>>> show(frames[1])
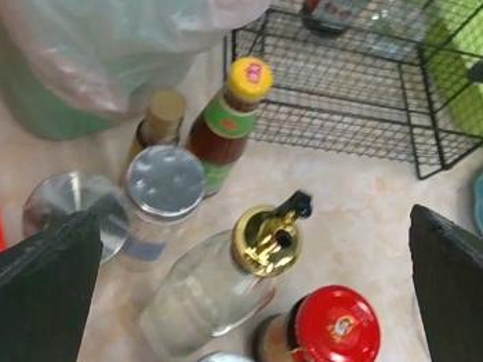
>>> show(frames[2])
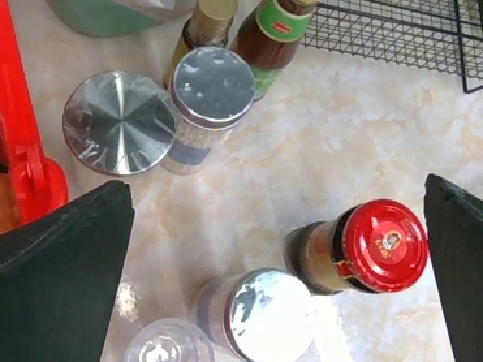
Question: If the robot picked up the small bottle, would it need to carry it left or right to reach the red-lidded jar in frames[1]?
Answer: right

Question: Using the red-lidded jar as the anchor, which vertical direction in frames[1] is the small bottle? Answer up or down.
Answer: up

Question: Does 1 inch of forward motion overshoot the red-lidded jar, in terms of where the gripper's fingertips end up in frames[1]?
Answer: No.

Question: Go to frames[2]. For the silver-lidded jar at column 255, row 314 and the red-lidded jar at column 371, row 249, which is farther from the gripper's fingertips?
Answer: red-lidded jar

